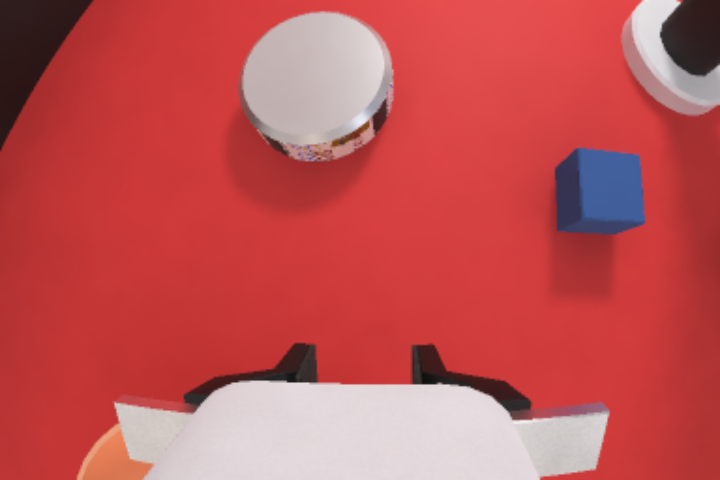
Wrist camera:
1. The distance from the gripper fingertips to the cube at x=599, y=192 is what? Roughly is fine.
~14 cm.
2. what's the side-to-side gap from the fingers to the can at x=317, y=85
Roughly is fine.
Left: 3 cm.
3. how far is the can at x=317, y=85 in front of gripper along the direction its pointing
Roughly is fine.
~8 cm.
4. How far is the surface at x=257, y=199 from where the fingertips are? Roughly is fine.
~13 cm.
